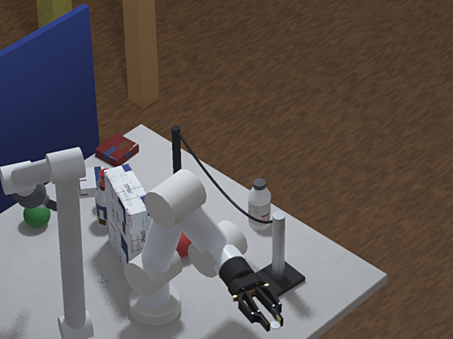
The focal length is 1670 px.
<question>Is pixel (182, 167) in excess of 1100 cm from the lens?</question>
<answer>No</answer>
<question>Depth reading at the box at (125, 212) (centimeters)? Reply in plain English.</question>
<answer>It's roughly 379 cm from the lens.</answer>
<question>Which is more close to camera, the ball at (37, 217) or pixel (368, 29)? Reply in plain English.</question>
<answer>The ball at (37, 217).</answer>
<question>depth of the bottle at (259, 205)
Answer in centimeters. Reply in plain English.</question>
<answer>400 cm or so.</answer>
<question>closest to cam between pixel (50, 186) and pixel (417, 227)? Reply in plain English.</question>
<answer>Pixel (50, 186), it seems.</answer>
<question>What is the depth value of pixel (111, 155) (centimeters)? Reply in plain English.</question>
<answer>I'd say 423 cm.</answer>
